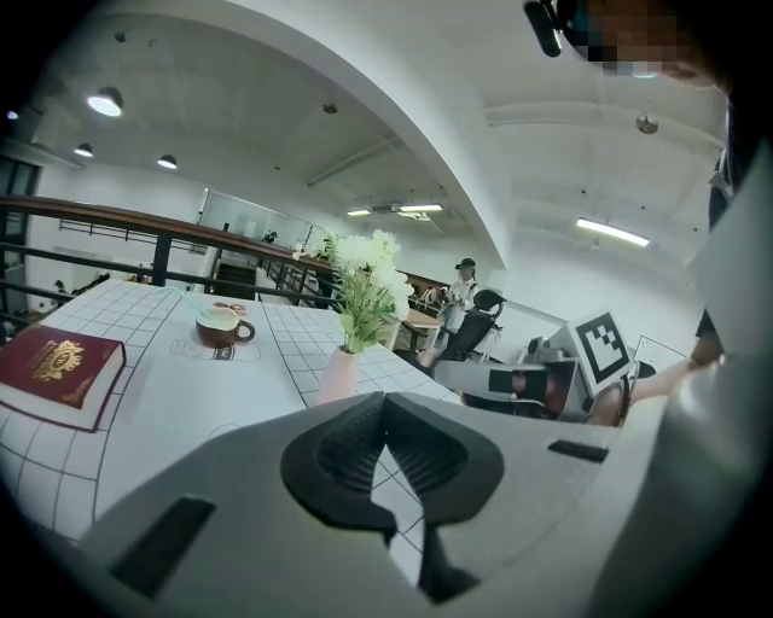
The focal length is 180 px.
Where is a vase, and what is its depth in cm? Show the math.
Position in the image: (336, 385)
Edges: (322, 374), (356, 381)
Size in pixels = sqrt((356 - 322)**2 + (381 - 374)**2) = 35 px
Physical size ~ 5.4 cm
Distance = focal length * physical size / size in pixels = 180 * 5.4 / 35 = 27.8 cm
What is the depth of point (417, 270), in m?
4.984
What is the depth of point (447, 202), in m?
3.807
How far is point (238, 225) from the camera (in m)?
3.972
